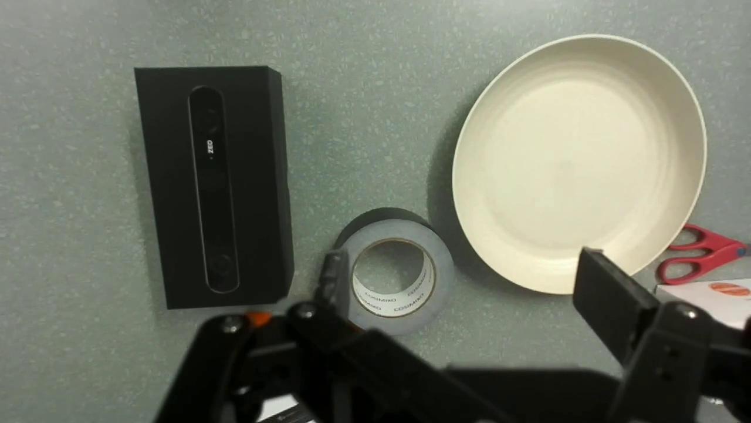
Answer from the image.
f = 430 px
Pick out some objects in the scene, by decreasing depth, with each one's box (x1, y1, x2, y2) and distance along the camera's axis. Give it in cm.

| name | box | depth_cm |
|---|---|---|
| red scissors | [658, 224, 751, 284] | 46.4 |
| orange object | [710, 283, 751, 296] | 45.9 |
| white box | [655, 279, 751, 329] | 42.9 |
| gray tape roll | [335, 208, 455, 335] | 42.6 |
| black box | [135, 66, 294, 308] | 34.6 |

